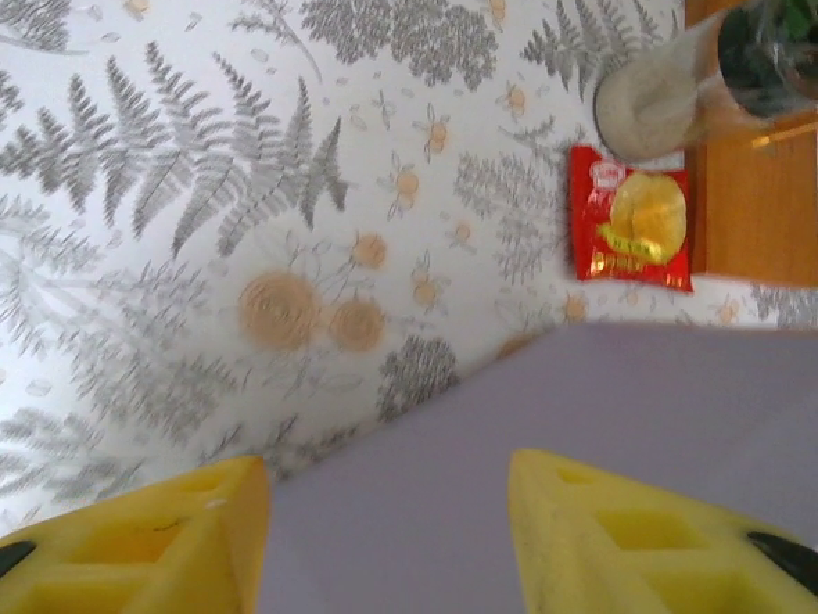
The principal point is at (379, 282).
- what's the x/y/z offset of the red packet from the fingertips in inches? camera axes: x right, y down, z forward
= 6.1, -3.1, 9.6
